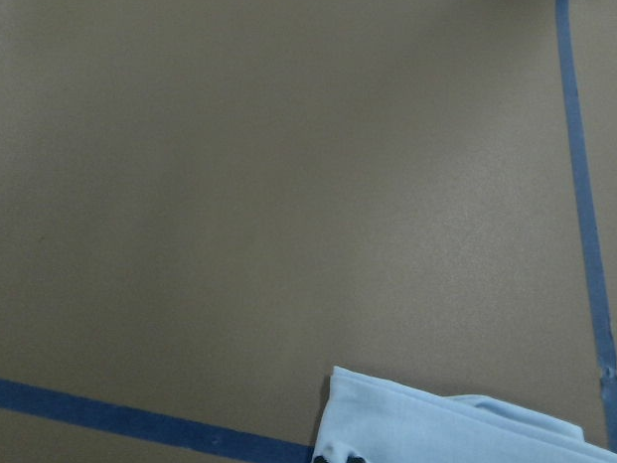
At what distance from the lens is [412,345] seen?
205 mm

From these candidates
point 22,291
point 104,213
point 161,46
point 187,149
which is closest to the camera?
point 22,291

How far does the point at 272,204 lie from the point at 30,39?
0.173 meters

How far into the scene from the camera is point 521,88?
294 mm

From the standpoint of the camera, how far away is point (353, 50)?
29.1 centimetres

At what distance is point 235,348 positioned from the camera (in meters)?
0.195

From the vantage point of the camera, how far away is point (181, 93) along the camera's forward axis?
0.844 ft

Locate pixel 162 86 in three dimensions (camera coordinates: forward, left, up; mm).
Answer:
(258, 81, 81)

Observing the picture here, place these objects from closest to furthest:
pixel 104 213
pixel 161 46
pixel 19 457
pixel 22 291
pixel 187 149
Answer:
1. pixel 19 457
2. pixel 22 291
3. pixel 104 213
4. pixel 187 149
5. pixel 161 46

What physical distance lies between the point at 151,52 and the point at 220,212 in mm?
115

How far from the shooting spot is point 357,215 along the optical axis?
234 millimetres

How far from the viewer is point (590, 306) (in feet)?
0.742

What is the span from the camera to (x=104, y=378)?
0.599ft

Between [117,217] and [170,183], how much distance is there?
30mm

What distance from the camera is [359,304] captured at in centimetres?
21.1

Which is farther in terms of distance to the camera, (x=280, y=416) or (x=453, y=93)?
(x=453, y=93)

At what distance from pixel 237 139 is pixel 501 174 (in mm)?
147

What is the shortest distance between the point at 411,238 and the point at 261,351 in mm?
93

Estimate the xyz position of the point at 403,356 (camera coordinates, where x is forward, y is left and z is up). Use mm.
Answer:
(202, -42, -55)

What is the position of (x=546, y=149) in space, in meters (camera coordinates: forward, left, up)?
(0.272, -0.140, 0.048)

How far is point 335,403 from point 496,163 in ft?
0.536

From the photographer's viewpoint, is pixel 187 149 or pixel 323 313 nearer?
pixel 323 313

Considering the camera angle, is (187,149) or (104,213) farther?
(187,149)
